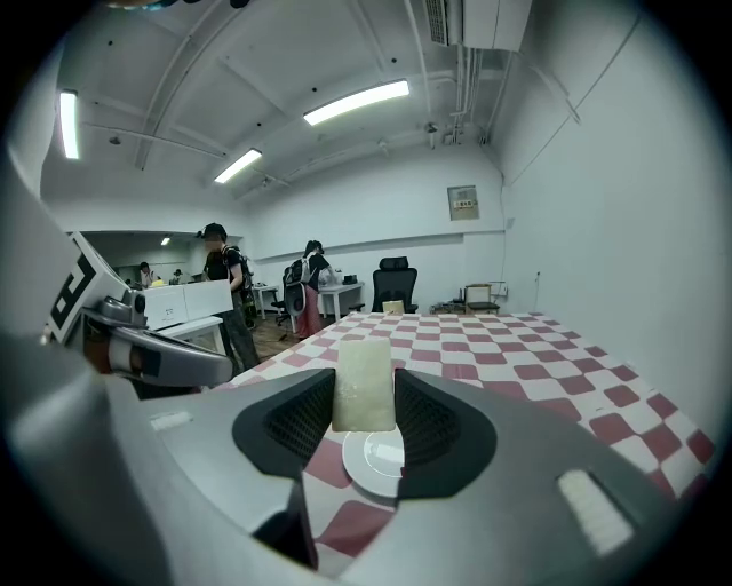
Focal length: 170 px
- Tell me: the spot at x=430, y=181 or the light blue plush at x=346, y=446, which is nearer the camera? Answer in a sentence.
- I'd need a view that shows the light blue plush, and this one doesn't.
- Does this frame include the pale food slab? (yes/no)
- yes
